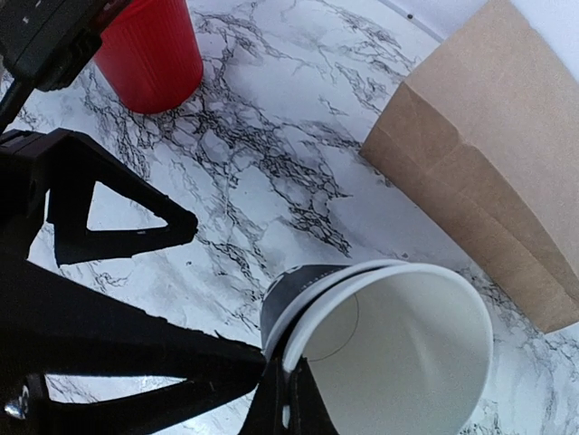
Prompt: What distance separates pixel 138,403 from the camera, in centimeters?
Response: Roughly 6.6 centimeters.

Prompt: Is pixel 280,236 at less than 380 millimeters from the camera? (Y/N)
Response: Y

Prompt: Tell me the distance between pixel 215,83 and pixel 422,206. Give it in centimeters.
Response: 25.2 centimeters

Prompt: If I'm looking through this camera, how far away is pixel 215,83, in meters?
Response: 0.318 meters, roughly.

